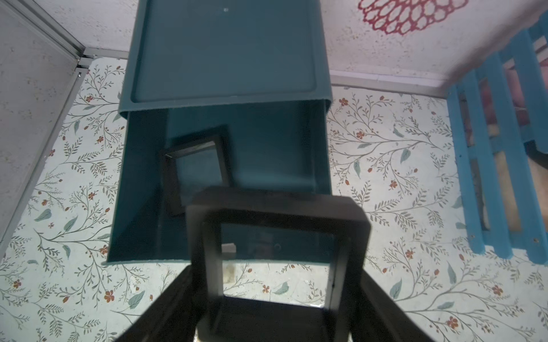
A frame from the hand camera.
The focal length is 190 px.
- the spot at pixel (x=438, y=271) or the spot at pixel (x=170, y=230) nearer camera: the spot at pixel (x=170, y=230)
- 3D distance between the spot at pixel (x=94, y=191) and the spot at pixel (x=478, y=228): 710 mm
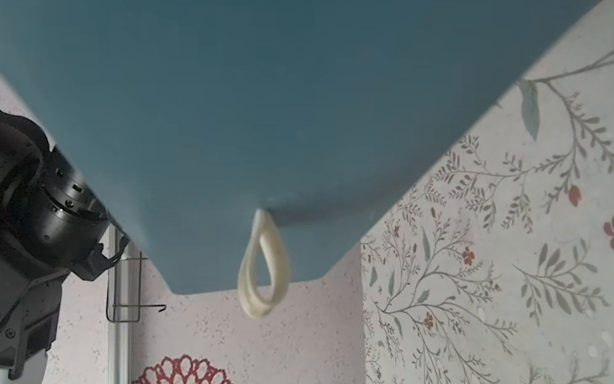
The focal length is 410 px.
- the spot at pixel (x=205, y=365) or the spot at pixel (x=562, y=59) nearer camera: the spot at pixel (x=562, y=59)
- 3D distance between the spot at pixel (x=205, y=365) and the spot at pixel (x=34, y=338): 399 mm
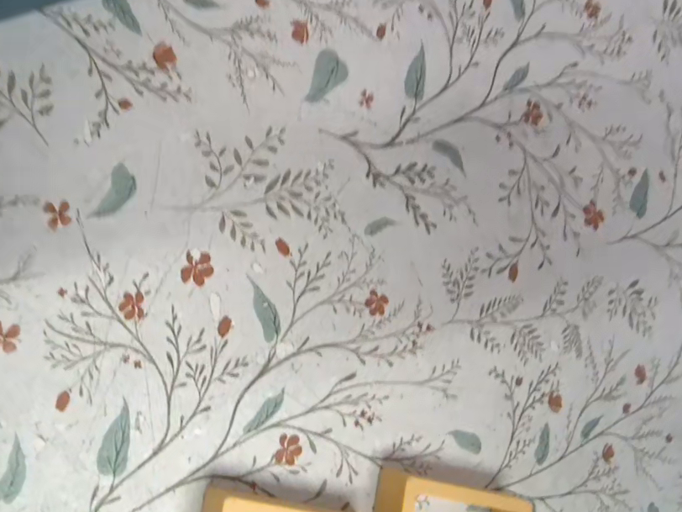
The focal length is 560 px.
- the spot at pixel (x=674, y=317) or the spot at pixel (x=416, y=27) nearer camera: the spot at pixel (x=416, y=27)
- 3D distance between the spot at pixel (x=237, y=196) and the spot at pixel (x=388, y=423): 138 mm
